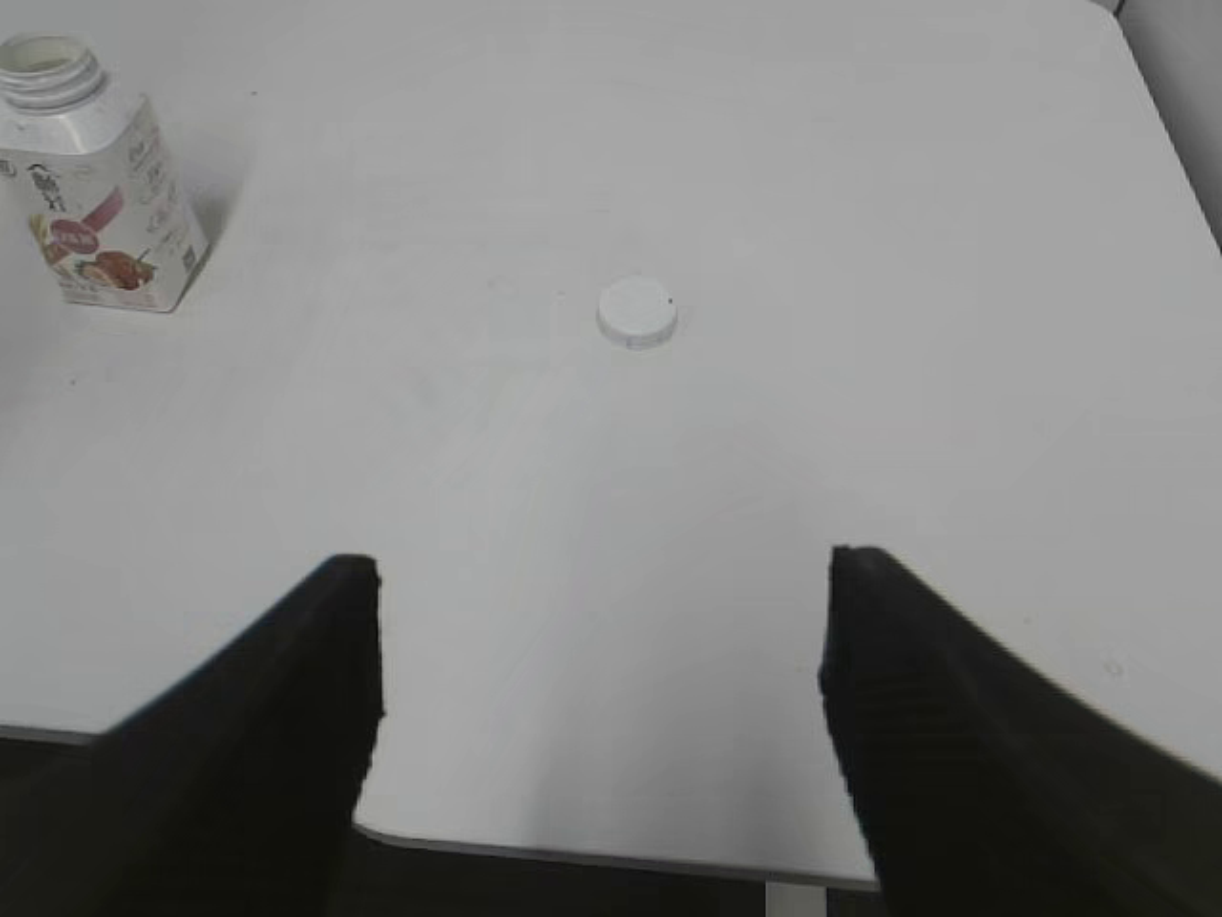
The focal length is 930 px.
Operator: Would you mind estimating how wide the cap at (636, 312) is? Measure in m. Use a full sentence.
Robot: Width-wise, the cap at (636, 312) comes in at 0.040 m.
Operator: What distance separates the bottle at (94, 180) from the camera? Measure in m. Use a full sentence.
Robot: The camera is separated from the bottle at (94, 180) by 0.401 m.
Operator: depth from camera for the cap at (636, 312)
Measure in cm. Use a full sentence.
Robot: The range from the camera to the cap at (636, 312) is 46.3 cm.
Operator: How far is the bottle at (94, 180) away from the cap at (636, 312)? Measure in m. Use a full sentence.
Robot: Between the bottle at (94, 180) and the cap at (636, 312), the distance is 0.245 m.
